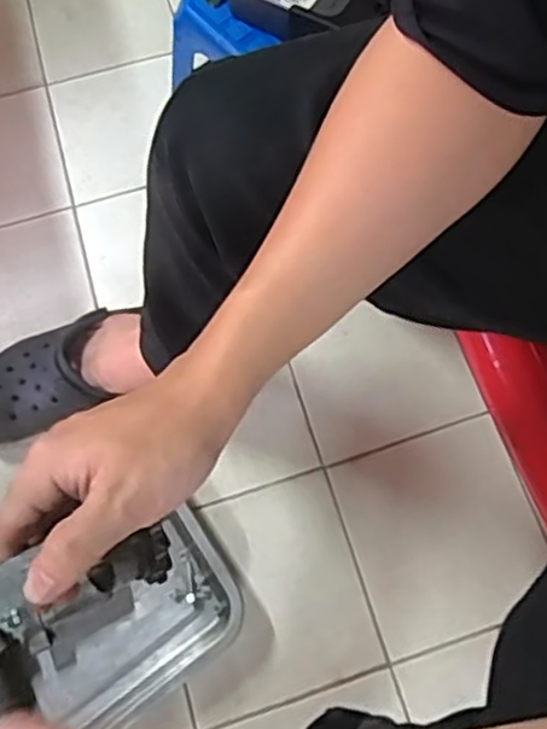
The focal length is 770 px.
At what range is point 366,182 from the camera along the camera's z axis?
35.4 cm

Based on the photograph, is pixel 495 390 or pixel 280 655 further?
pixel 280 655

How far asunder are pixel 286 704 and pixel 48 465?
0.582 meters

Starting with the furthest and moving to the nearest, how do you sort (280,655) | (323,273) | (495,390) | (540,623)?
(280,655), (495,390), (540,623), (323,273)

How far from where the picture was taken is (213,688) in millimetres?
824

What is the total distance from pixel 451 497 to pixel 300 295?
23.71 inches

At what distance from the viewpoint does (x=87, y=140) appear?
1.007 metres

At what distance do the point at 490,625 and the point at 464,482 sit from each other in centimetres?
14.2

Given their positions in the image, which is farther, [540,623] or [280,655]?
[280,655]

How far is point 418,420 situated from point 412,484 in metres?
0.070

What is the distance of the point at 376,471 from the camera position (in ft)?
2.983

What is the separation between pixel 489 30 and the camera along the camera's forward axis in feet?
1.028

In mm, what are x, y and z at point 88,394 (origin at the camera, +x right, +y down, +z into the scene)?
(-201, 27, 853)

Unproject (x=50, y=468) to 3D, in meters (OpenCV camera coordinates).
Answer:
(-0.098, 0.043, 0.349)

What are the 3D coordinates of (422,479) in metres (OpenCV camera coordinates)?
(0.167, 0.123, 0.910)

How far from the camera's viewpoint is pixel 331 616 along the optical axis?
868 mm

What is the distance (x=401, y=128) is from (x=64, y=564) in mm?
240

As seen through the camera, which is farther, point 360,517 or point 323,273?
point 360,517

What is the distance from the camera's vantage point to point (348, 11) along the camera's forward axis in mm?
696

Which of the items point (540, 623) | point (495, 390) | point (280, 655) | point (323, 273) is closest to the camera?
point (323, 273)

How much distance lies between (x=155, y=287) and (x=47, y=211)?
43.6 centimetres

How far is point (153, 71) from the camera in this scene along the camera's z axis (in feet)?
3.412

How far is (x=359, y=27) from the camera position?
449mm
